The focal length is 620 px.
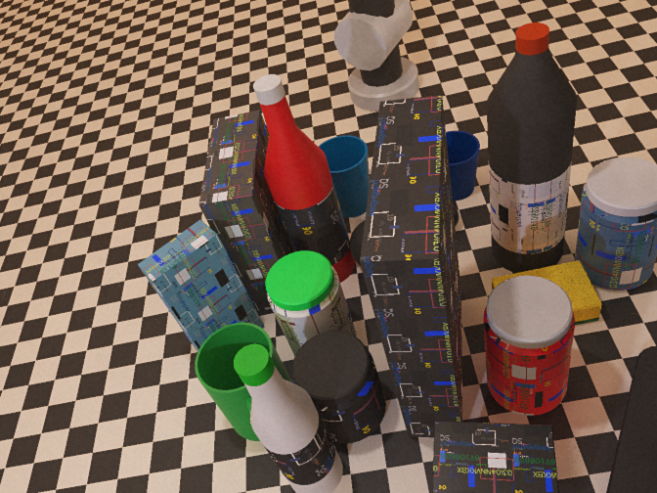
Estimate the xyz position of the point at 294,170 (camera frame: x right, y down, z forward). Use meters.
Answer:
(-0.038, -0.085, 0.695)

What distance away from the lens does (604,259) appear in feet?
2.304

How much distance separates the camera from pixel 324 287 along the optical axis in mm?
663

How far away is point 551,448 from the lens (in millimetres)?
455

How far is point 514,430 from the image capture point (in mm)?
469

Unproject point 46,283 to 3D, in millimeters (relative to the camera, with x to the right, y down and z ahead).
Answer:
(-445, 58, 965)

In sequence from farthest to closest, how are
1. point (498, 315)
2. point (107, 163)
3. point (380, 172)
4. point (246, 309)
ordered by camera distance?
1. point (107, 163)
2. point (246, 309)
3. point (498, 315)
4. point (380, 172)

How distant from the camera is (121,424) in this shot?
2.503ft

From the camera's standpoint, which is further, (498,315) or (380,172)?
(498,315)

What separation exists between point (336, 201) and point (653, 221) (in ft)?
1.142

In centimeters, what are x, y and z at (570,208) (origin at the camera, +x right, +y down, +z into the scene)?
(32.5, -5.1, 83.7)

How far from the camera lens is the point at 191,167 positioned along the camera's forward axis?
1.084 m

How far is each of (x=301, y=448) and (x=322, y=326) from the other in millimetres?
156

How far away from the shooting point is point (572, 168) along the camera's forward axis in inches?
34.83

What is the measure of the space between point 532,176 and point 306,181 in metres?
0.245

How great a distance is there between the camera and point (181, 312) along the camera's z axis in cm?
70.4

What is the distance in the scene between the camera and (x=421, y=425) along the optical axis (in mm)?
649

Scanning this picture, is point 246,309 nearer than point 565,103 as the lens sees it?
No

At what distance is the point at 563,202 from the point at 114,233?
2.261 feet

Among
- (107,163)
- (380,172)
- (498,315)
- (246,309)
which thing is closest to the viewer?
(380,172)

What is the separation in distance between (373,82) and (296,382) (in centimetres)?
60.9

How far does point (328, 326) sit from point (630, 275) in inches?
13.73

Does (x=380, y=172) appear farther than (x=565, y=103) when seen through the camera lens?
No
